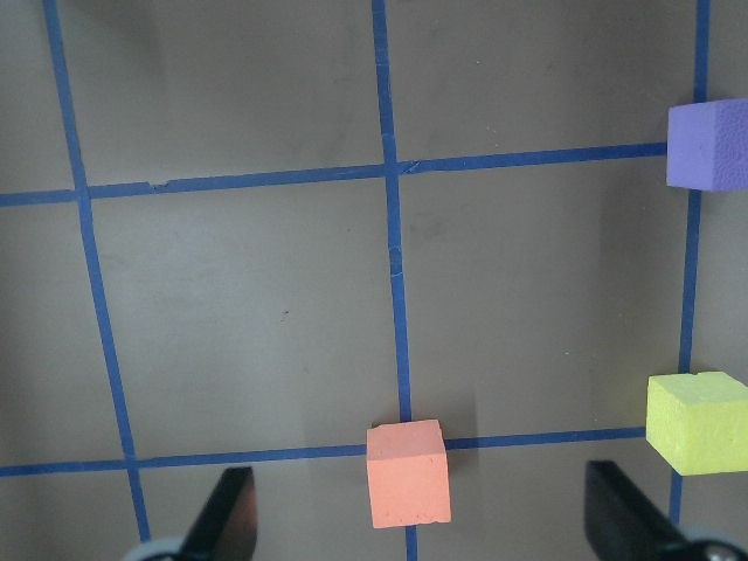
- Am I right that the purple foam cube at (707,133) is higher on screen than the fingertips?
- Yes.
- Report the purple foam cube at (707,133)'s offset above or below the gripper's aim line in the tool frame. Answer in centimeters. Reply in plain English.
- The TCP, moving up or down in the gripper's own frame to center on the purple foam cube at (707,133), needs to go 13.9 centimeters up.
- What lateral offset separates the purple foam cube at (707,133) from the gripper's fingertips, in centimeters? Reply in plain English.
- The left/right displacement of the purple foam cube at (707,133) relative to the tool tip is 21.3 centimeters to the right.
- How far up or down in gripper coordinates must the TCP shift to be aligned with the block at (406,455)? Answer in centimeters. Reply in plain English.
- The up/down offset of the block at (406,455) from the tool axis, in the gripper frame, is 9.9 centimeters down.
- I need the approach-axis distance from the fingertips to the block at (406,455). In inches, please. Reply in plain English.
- For the fingertips to be even with the block at (406,455), the arm must advance 9.7 inches.
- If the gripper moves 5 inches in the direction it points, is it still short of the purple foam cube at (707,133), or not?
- yes
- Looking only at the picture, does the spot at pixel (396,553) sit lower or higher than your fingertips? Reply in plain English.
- The spot at pixel (396,553) is lower in the picture.
